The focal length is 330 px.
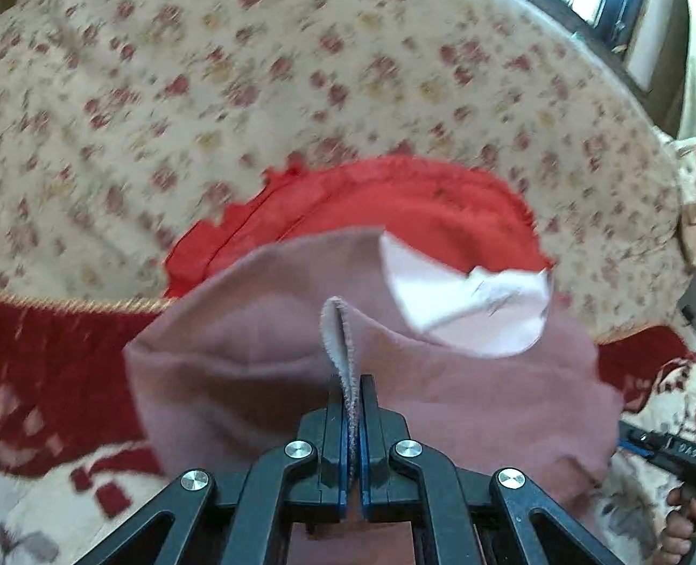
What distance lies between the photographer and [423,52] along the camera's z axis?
29.7 centimetres

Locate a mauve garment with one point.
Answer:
(244,386)

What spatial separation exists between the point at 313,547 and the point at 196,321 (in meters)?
0.134

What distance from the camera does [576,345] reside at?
25.7cm

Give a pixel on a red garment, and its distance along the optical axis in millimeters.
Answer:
(380, 198), 237 millimeters

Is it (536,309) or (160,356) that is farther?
(536,309)

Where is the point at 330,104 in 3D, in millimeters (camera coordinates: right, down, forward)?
(-17, -175, 292)

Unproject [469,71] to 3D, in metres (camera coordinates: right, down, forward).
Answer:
(0.140, -0.250, 0.313)

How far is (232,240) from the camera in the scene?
235mm

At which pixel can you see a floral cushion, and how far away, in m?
[244,64], 0.275 m

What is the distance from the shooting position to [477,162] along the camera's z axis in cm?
35.3

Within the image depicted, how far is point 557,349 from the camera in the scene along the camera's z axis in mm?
237

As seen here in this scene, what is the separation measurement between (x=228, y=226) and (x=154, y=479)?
0.631 feet

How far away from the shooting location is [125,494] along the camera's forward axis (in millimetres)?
135

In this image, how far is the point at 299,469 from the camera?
0.235 ft

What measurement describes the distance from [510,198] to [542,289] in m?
0.096

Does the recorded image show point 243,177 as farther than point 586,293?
No

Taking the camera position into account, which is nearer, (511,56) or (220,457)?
(220,457)

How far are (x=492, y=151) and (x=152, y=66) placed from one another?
401mm

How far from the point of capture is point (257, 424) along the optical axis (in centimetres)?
15.3
